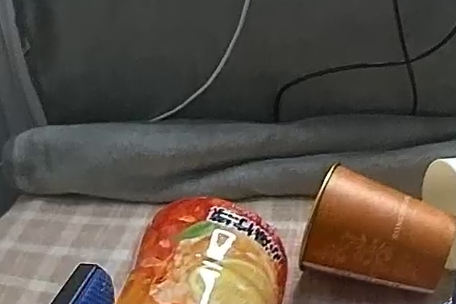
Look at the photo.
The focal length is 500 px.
Q1. To push the brown cup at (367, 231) aside, should the gripper travel along the right or left part of the frame?
(A) right (B) left
A1. A

Q2. Which half of a non-mirrored copy of this photo contains the brown cup, left or right?
(A) right (B) left
A2. A

